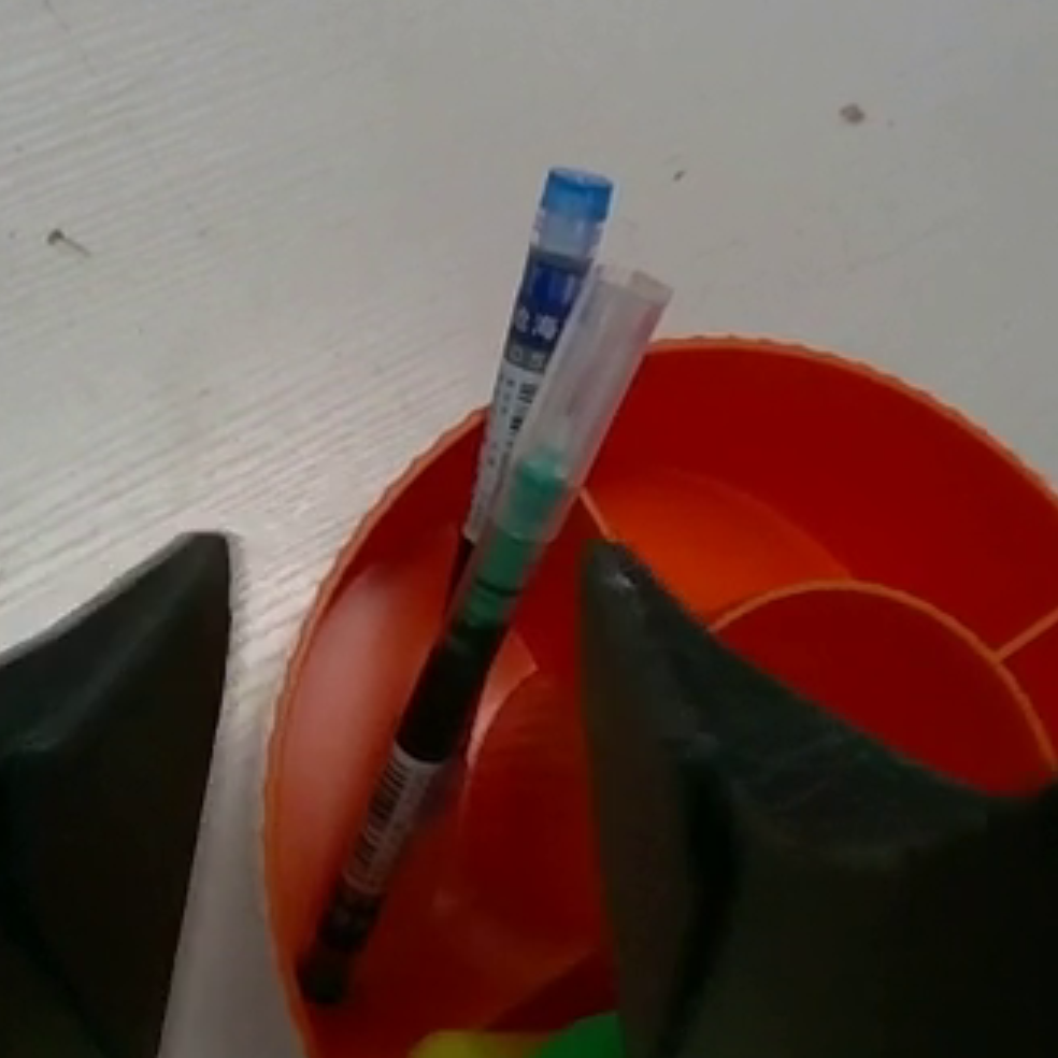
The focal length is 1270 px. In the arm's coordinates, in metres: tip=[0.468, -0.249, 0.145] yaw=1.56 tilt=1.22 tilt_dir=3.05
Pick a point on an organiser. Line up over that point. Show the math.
Organiser: pixel (891, 482)
Spot straight below the gripper: (345, 629)
Error right in the image ≈ 0.097 m
Error up in the image ≈ 0.030 m
Image right, in the arm's axes = (cos(yaw), sin(yaw)) = (cos(1.56), sin(1.56)) = (0.011, 1.000)
Image up, in the arm's axes = (-sin(yaw), cos(yaw)) = (-1.000, 0.011)
Move = error right × image right + error up × image up = 0.097 × (0.011, 1.000) + 0.030 × (-1.000, 0.011) = (-0.029, 0.097) m
New position = tip + move = (0.468, -0.249) + (-0.029, 0.097) = (0.439, -0.152) m
Length of the move = √((-0.029)² + 0.097²) = 0.101 m
Lined up to begin with (within 0.02 m)? 0.101 ≥ 0.02, so no
